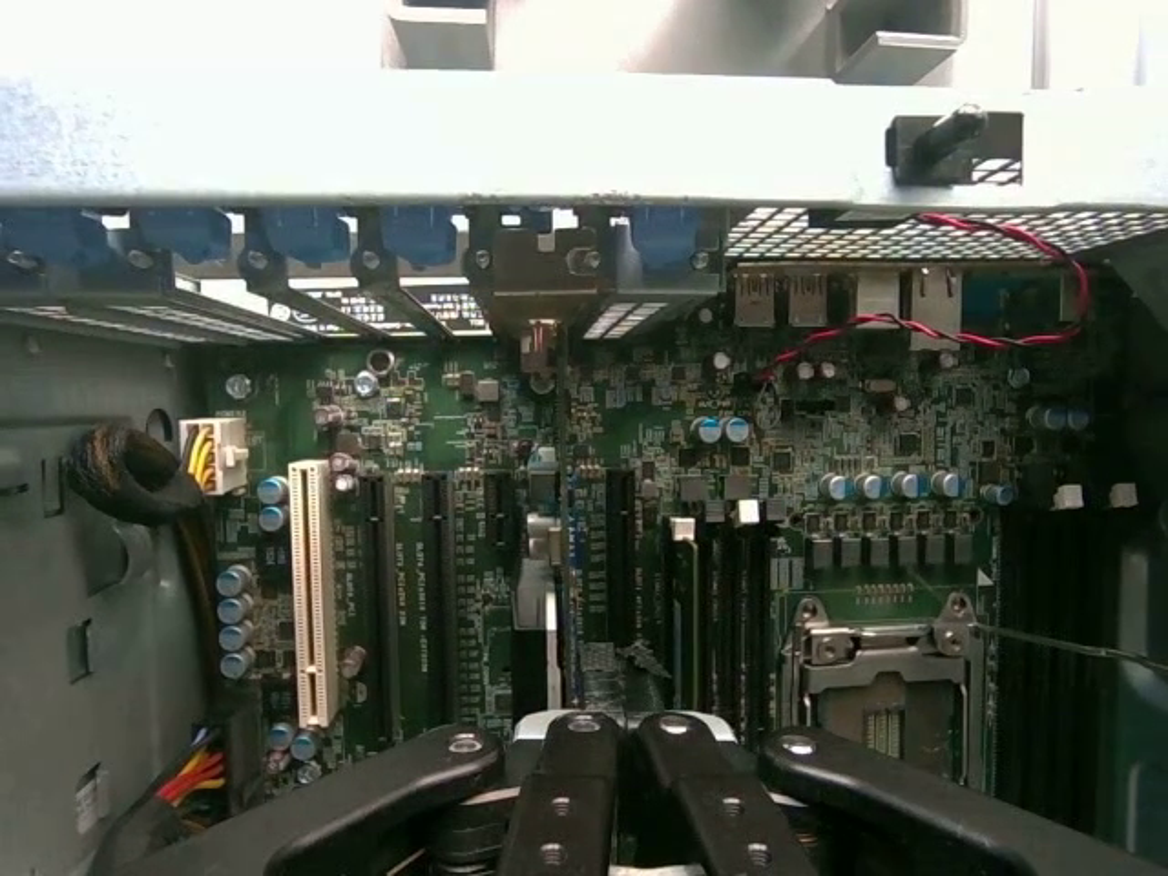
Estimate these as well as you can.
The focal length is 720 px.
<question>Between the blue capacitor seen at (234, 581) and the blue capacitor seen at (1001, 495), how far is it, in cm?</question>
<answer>Just about 26.5 centimetres.</answer>
